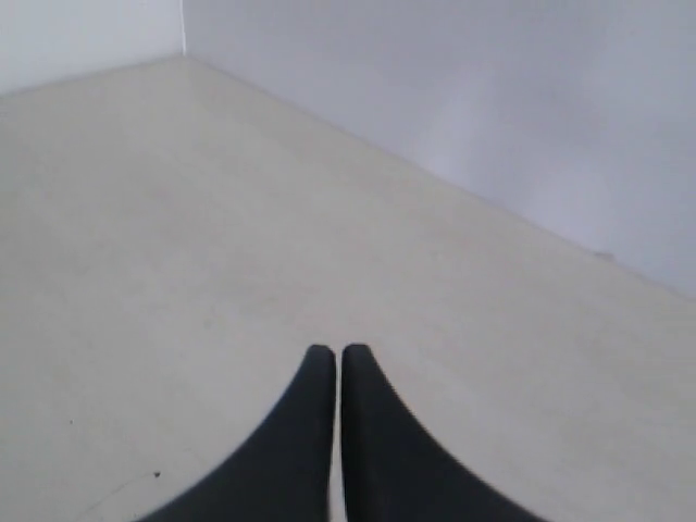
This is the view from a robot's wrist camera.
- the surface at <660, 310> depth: 55.3 cm
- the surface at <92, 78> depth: 89.9 cm
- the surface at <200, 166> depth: 70.5 cm
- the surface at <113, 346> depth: 45.7 cm
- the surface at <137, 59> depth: 95.6 cm
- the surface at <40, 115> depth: 77.7 cm
